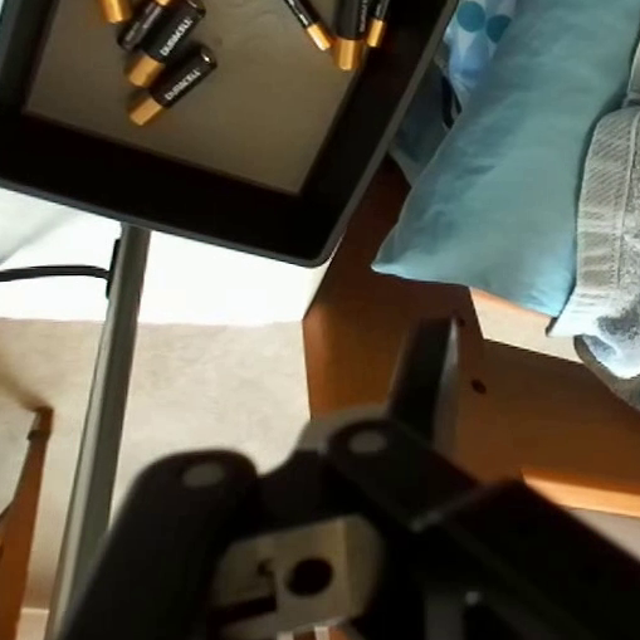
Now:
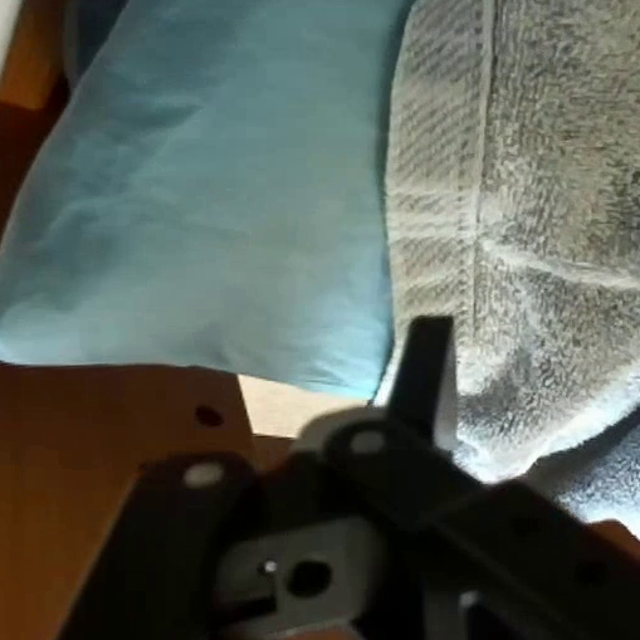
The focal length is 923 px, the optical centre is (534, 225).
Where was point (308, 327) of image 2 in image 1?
[532, 273]
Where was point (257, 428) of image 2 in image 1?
[484, 332]
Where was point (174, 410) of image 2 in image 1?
[441, 315]
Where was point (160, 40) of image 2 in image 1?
[481, 135]
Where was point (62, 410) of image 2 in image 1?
[386, 308]
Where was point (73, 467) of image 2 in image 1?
[394, 339]
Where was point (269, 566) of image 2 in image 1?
on the gripper
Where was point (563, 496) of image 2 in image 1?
out of view
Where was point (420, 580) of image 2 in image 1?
on the gripper
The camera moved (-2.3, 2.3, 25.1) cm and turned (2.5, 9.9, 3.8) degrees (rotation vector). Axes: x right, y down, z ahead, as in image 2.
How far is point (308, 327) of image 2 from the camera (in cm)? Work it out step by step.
Same point in image 1: (532, 273)
Lens distortion: small
With the camera's turn undone = (532, 273) rotated by (-2.5, -9.9, -3.8) degrees = (375, 320)
Shift in x = 375 − 308 = 67 px
Pixels from centre = 375 − 534 = -159 px
Depth = (focal length × move right − pixels from centre × move ahead) ÷ shift = (923 × (-2.3) − (-159) × 25.1) ÷ 67 = (-2122.9 − (-3990.9)) ÷ 67 = 1868 ÷ 67 = 27.9 cm
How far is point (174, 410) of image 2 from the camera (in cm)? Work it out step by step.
Same point in image 1: (441, 315)
Lens distortion: small
With the camera's turn undone = (441, 315) rotated by (-2.5, -9.9, -3.8) degrees = (282, 371)
Shift in x = 282 − 174 = 108 px
Pixels from centre = 282 − 534 = -252 px
Depth = (focal length × move right − pixels from centre × move ahead) ÷ shift = (923 × (-2.3) − (-252) × 25.1) ÷ 108 = (-2122.9 − (-6325.2)) ÷ 108 = 4202.3 ÷ 108 = 38.9 cm
